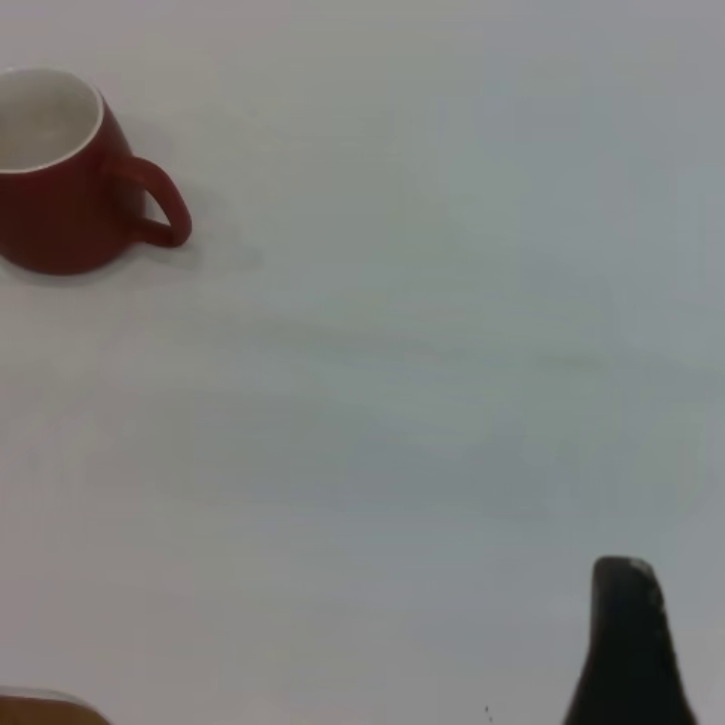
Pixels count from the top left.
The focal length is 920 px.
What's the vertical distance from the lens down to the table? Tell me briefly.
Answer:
The lens's height over the table is 18 inches.
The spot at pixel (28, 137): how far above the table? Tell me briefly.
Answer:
Relative to the table, the height of the spot at pixel (28, 137) is 2 inches.
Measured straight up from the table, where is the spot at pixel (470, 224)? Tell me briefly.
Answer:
The spot at pixel (470, 224) is 0 inches above the table.
